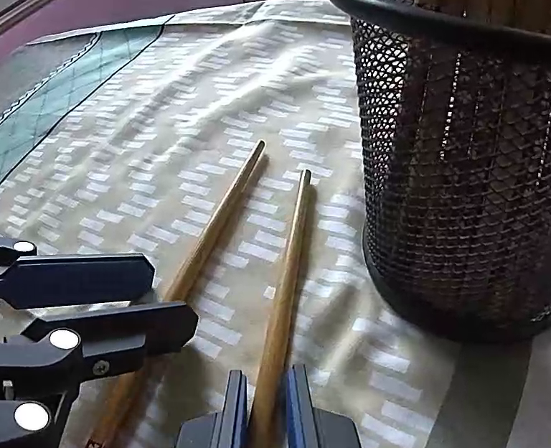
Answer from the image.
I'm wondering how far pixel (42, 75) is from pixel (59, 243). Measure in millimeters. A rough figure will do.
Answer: 255
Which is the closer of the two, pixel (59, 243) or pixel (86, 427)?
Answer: pixel (86, 427)
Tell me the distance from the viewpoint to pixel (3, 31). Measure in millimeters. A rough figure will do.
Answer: 562
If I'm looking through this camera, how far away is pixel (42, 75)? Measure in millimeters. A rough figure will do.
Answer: 359
